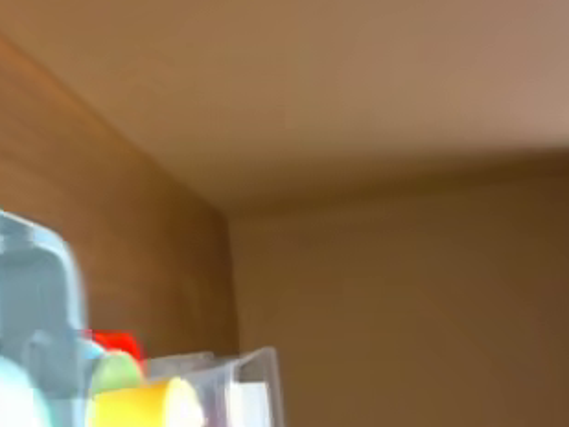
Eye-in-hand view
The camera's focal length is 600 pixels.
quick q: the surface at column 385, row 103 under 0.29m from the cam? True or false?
False
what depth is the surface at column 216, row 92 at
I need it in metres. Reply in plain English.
That's 0.573m.
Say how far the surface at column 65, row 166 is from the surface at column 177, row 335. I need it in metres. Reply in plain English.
~0.319m
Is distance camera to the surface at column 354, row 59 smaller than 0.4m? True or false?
False
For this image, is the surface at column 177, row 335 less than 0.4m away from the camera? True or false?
False
